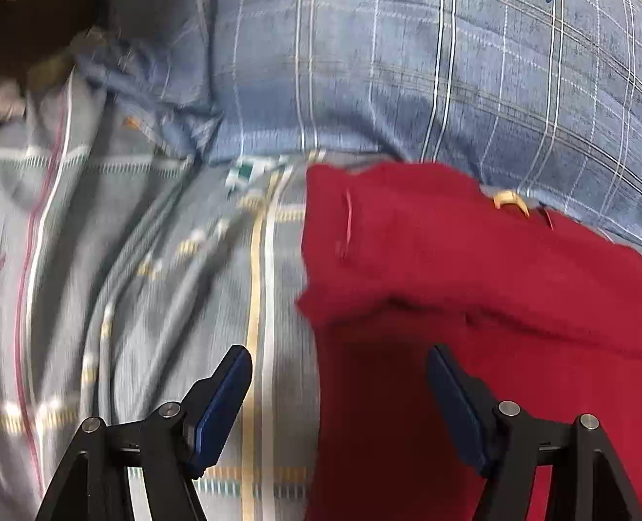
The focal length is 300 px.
Input: In this picture, how far from the camera is the point at (383, 118)?
Output: 31.2 centimetres
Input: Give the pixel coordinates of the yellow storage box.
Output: I'd need a view that shows the yellow storage box, and this one doesn't.
Input: How far apart are the point at (578, 311) and the point at (110, 276) in real space, point to point?
Output: 35.2 centimetres
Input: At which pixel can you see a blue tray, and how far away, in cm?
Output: No blue tray in view, so I can't say.
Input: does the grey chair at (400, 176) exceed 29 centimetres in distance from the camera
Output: There isn't a grey chair in this view.
